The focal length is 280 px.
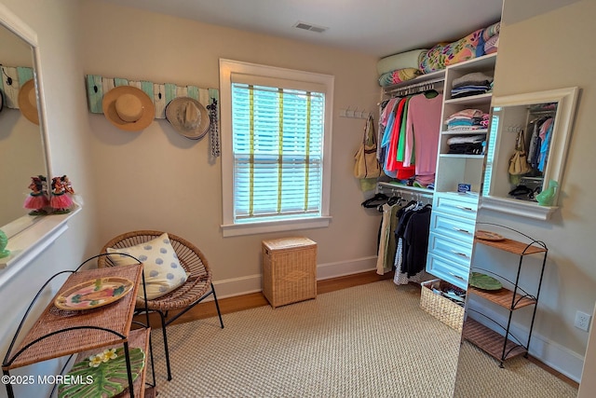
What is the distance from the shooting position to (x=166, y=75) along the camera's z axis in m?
2.20

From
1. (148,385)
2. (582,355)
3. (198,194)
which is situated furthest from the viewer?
(198,194)

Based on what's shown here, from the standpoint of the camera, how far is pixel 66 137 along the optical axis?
1.60 m

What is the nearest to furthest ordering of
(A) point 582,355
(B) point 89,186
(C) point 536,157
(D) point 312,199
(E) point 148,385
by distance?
(A) point 582,355 < (C) point 536,157 < (E) point 148,385 < (B) point 89,186 < (D) point 312,199

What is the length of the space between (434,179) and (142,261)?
8.34 feet

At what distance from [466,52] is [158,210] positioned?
109 inches

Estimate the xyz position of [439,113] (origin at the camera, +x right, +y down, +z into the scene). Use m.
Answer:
(1.32, -0.80, 2.60)

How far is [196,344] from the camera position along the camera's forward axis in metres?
2.00

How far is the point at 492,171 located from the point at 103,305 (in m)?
1.47

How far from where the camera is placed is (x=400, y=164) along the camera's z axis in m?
2.77

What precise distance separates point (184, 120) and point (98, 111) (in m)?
0.58

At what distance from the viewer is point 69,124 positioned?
5.43 feet

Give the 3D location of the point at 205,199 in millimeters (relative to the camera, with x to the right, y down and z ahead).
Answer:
(-823, 0, 2477)

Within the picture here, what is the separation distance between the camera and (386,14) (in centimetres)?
202

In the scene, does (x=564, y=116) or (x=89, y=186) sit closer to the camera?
(x=564, y=116)

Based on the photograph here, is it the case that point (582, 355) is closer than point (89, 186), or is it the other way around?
point (582, 355)

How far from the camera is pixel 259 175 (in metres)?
2.65

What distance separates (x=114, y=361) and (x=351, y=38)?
9.21 feet

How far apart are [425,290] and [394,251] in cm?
58

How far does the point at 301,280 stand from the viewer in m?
2.59

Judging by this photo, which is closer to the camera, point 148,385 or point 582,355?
point 582,355

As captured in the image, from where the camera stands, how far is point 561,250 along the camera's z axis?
0.75 metres

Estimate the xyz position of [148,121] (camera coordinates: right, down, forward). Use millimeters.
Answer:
(-1137, -588, 2121)
